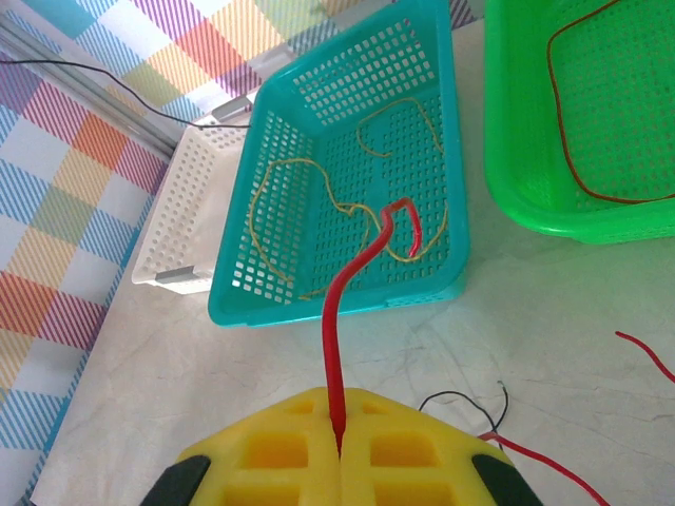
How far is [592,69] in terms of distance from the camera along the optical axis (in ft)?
1.29

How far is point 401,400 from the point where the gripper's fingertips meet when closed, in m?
0.30

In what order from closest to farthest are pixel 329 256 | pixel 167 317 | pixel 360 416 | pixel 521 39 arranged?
pixel 360 416
pixel 521 39
pixel 329 256
pixel 167 317

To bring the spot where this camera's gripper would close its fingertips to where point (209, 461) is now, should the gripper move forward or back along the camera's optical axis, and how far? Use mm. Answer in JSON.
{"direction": "back", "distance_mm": 29}

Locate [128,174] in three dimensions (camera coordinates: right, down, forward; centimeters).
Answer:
(-43.5, -17.0, 87.7)

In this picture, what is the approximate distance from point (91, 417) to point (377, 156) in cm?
58.8

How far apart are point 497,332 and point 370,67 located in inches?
13.75

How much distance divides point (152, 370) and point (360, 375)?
1.163 feet

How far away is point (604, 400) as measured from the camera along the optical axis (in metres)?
0.28

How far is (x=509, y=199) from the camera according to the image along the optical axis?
0.932 ft

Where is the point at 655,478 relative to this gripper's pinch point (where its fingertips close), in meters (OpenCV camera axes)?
(0.198, 0.103, 0.162)

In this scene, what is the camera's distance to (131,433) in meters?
0.57

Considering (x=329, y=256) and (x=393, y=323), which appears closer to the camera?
(x=393, y=323)

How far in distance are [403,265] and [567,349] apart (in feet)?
0.54

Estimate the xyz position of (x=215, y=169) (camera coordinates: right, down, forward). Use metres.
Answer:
(-0.204, -0.149, 0.723)

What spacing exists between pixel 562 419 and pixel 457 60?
1.380ft

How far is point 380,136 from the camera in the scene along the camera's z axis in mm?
525

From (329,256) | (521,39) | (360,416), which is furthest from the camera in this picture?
(329,256)

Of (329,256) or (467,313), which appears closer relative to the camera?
(467,313)

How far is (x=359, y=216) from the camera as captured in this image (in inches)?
19.15

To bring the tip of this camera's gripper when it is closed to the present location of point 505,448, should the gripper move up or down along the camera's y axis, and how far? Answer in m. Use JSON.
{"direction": "down", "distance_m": 0.110}

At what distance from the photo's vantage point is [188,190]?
2.211 ft

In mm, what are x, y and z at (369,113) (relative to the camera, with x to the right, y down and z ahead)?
(50, -189, 554)

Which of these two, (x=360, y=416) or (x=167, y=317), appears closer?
(x=360, y=416)

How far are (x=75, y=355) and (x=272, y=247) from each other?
0.53 m

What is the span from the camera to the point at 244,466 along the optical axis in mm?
65

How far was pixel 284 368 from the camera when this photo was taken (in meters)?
0.46
